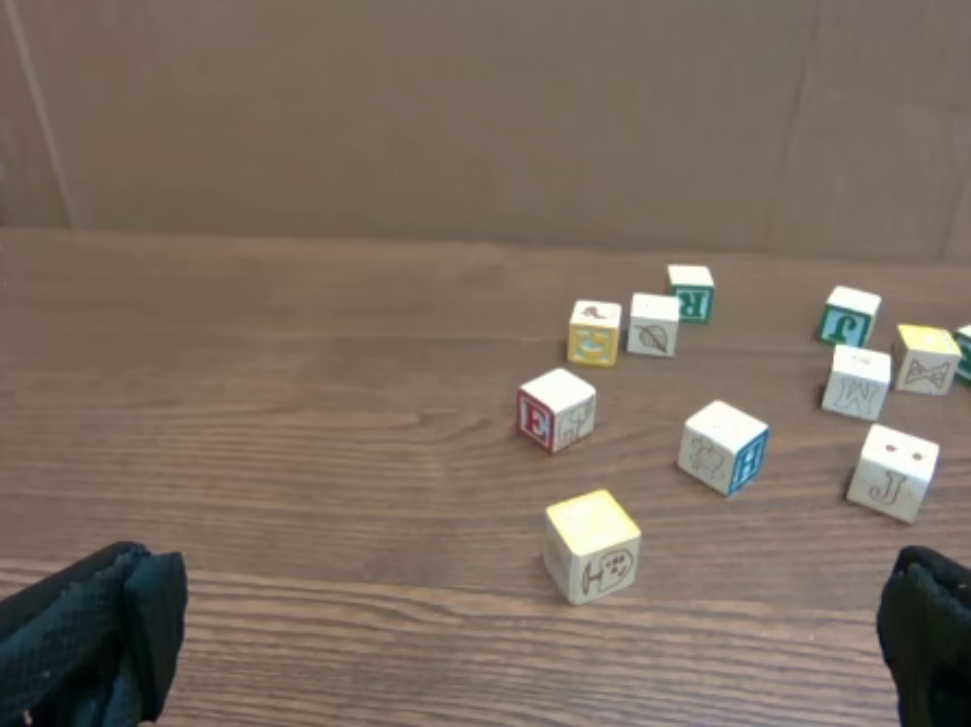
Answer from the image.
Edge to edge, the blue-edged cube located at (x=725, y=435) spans 4.2 centimeters.
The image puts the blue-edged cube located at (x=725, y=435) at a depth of 34.1 centimeters.
